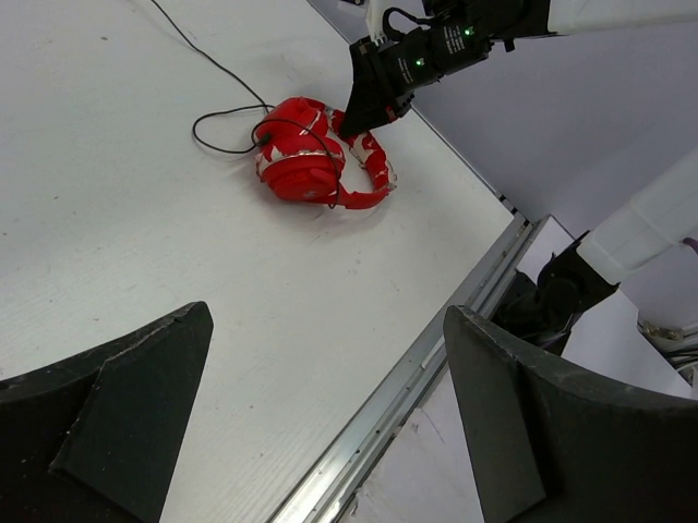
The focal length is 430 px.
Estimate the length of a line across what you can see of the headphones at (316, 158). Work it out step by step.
Real size ≈ 14.9 cm
Edge pixels: (271, 112), (366, 208)
Size in pixels = √((366 - 271)² + (208 - 112)²) = 135 px
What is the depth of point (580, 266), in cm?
44.0
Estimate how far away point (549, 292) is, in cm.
46.4
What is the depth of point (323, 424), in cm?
37.4
